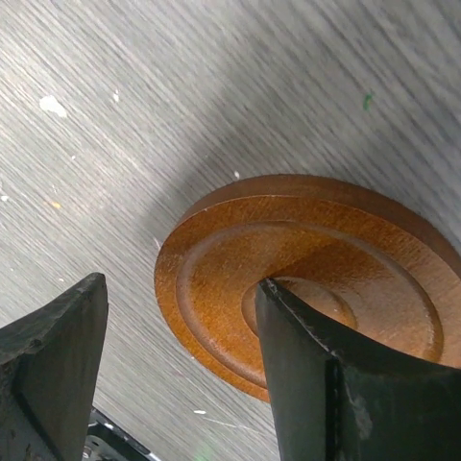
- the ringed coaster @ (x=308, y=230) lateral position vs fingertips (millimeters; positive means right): 38
